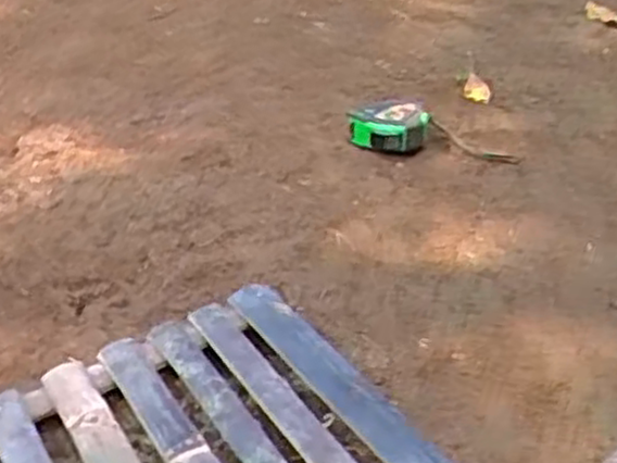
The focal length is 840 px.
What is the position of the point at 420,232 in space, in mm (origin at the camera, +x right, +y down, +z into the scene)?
(107, 1, 803)

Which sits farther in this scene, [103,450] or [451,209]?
[451,209]

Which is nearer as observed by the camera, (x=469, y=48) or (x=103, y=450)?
(x=103, y=450)

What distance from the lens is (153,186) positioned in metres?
0.85

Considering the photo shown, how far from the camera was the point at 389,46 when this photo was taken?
1.18 meters

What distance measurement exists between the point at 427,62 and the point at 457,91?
92 mm

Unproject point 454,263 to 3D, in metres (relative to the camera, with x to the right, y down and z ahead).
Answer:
(0.133, 0.029, 0.768)

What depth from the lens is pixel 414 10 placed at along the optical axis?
1.25m

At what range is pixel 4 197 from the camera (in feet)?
2.69

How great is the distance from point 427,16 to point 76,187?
629mm

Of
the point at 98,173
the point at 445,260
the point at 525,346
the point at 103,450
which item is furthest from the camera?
the point at 98,173

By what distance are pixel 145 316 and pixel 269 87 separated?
440 mm

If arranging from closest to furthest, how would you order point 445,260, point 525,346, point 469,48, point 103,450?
point 103,450 → point 525,346 → point 445,260 → point 469,48

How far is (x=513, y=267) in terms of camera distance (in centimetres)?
77.3

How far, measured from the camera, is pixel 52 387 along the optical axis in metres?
0.61

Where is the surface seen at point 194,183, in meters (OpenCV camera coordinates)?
(-0.116, -0.050, 0.866)

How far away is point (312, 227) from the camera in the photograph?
2.627 ft

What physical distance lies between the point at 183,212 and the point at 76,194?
110mm

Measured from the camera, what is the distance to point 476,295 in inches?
28.83

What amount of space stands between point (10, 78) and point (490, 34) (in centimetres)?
62.9

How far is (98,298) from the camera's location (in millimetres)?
708

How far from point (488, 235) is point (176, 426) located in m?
0.37
